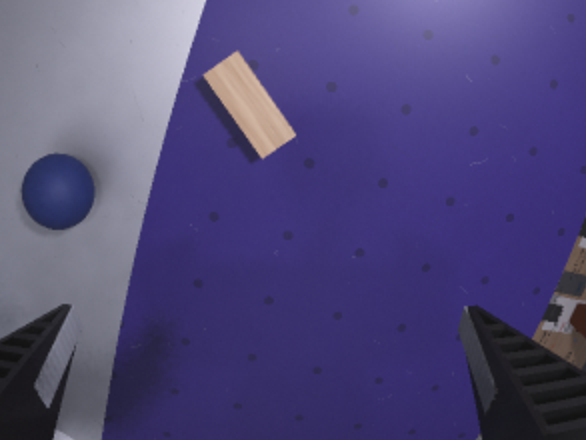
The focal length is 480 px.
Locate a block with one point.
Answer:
(249,105)

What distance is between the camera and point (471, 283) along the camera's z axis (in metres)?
0.399

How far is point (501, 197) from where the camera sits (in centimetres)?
37.5

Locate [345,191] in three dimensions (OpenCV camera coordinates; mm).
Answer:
(40, -22, 367)

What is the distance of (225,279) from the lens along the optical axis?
38.7 cm

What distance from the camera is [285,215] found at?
14.63 inches

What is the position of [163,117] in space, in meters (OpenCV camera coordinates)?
(-0.097, -0.075, 0.342)

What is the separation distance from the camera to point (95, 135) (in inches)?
13.54

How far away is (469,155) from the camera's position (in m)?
0.363

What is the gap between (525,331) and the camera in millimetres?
421

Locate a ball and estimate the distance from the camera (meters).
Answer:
[59, 191], 0.303 meters

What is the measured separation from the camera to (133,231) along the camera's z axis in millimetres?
370
